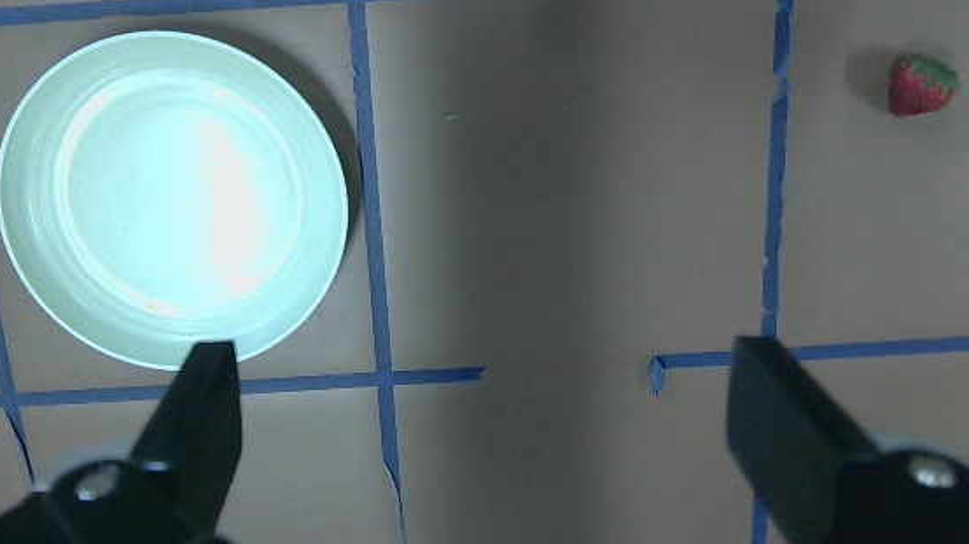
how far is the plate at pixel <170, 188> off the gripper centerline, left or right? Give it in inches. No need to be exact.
6 inches left.
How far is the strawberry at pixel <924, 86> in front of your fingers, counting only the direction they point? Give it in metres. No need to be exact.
About 0.30 metres.
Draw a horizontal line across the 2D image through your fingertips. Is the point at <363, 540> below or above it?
In the 2D image, the point at <363, 540> is below the fingertips.
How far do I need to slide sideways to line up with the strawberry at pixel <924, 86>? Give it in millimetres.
Best guess: 252 millimetres right.
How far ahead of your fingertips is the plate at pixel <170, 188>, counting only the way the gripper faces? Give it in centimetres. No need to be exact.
Around 31 centimetres to go.
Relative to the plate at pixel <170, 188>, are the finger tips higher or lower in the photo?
In the photo, the finger tips appear lower than the plate at pixel <170, 188>.
